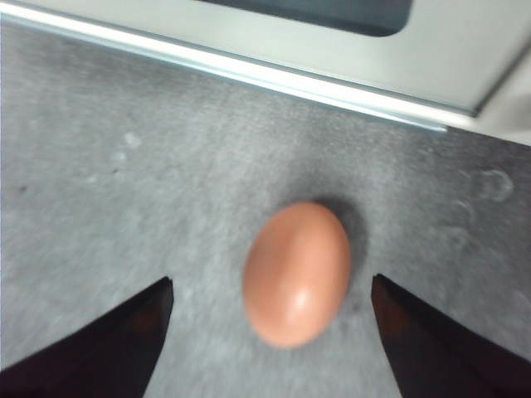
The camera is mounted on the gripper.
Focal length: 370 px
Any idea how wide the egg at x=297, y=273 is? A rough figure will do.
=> 0.04 m
